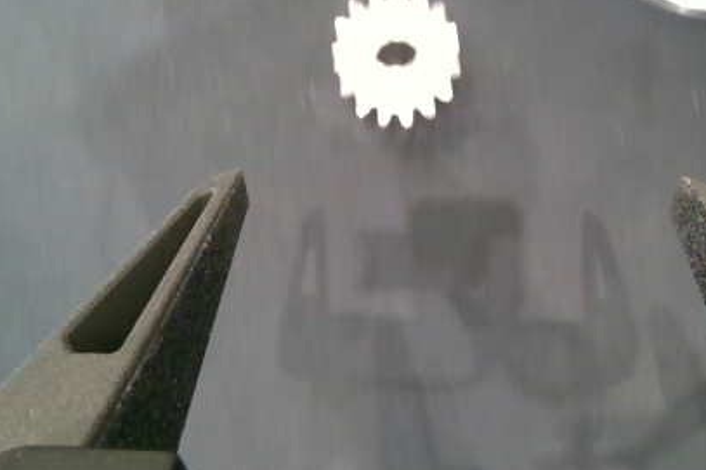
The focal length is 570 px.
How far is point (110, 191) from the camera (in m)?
0.211
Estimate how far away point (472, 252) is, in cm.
21.2
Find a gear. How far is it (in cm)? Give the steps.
Location: (396, 49)
Edges: (333, 53), (457, 53)
Size in pixels = 457 − 333 = 124 px
Physical size ≈ 4.2 cm
Distance = focal length × physical size ÷ size in pixels = 570 × 4.2 ÷ 124 = 19.3 cm
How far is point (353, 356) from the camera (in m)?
0.211
